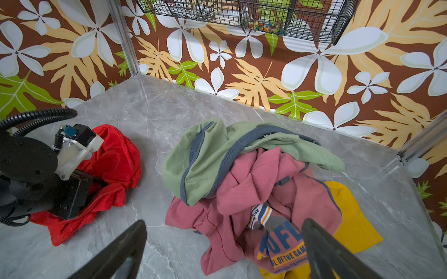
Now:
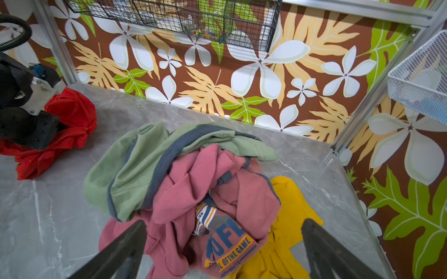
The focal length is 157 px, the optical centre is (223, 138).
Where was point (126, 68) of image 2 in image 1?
[179, 60]
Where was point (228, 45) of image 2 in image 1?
[285, 36]
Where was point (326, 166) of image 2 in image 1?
[389, 176]
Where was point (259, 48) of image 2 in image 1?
[322, 38]
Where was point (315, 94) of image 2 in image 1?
[385, 91]
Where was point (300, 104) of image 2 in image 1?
[363, 102]
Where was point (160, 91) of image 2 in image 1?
[208, 83]
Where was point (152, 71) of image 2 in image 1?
[202, 63]
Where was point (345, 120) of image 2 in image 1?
[424, 124]
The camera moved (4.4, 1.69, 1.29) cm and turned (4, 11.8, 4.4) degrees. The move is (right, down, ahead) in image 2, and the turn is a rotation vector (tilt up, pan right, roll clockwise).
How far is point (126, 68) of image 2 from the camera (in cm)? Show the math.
Match in image 1: (179, 60)
Lens distortion: small
With the camera's turn undone = (179, 60) rotated by (-4, -11.8, -4.4) degrees = (138, 72)
Parallax in x = 138 − 126 = 12 px
Pixels from centre = 138 − 223 = -85 px
Depth = (focal length × move right − pixels from centre × move ahead) / parallax = (157 × 4.4 − (-85) × 1.29) / 12 = (690.8 − (-109.65)) / 12 = 800.45 / 12 = 66.7 cm
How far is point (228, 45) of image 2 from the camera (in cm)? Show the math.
Match in image 1: (285, 36)
Lens distortion: small, but non-square pixels can throw off triangulation
Depth ≈ 52.9 cm
